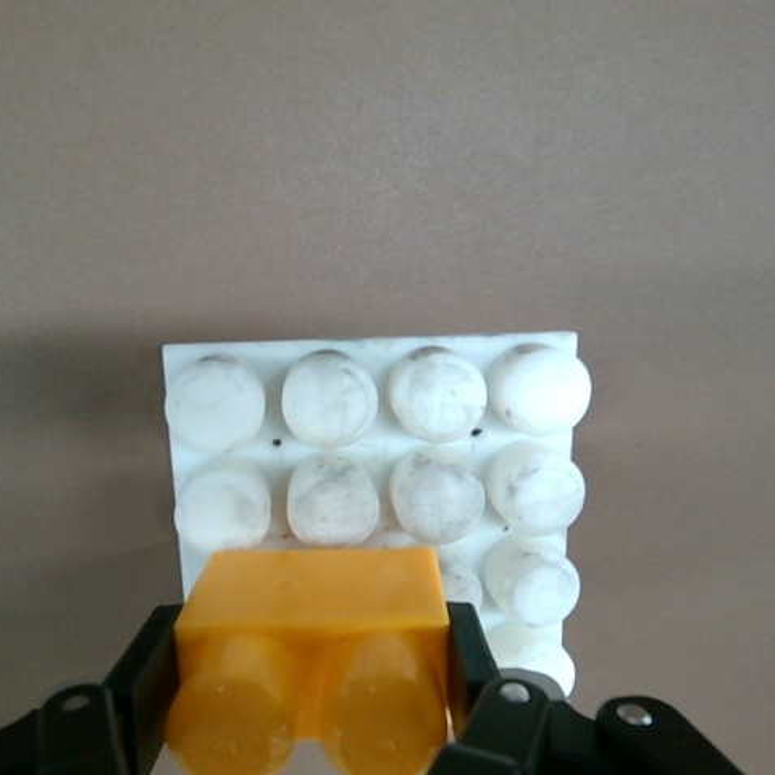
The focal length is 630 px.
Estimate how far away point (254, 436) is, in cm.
18.9
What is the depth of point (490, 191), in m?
0.191
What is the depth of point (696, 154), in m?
0.197
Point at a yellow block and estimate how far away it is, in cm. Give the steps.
Pixel: (320, 645)
Opposite edges: (180, 661), (446, 661)
Apparent size = 446 - 180 = 266 px
Real size ≈ 5.8 cm
Depth = focal length · real size / apparent size = 630 · 5.8 / 266 = 13.7 cm
